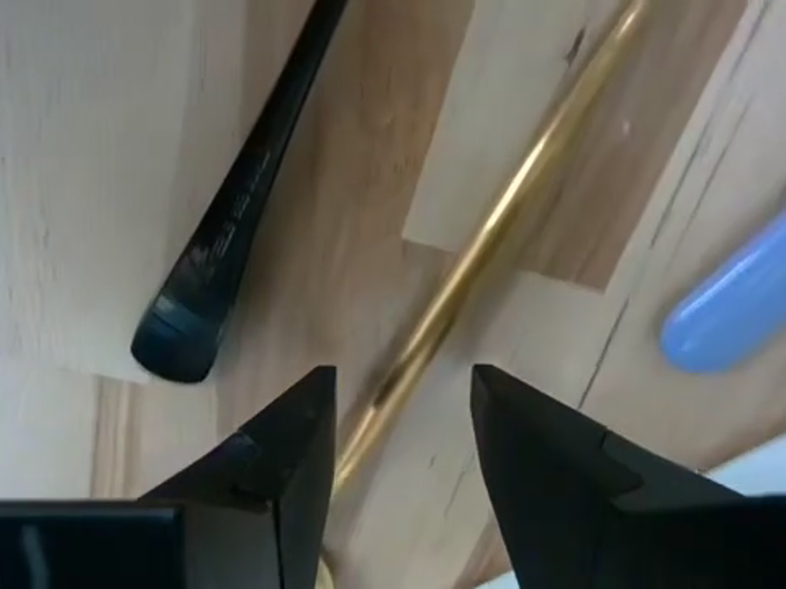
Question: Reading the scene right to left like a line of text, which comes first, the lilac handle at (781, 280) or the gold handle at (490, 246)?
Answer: the lilac handle

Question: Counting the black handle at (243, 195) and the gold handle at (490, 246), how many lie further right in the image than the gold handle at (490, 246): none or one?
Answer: none

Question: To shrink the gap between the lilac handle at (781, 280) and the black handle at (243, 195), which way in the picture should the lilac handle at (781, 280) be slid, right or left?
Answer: left

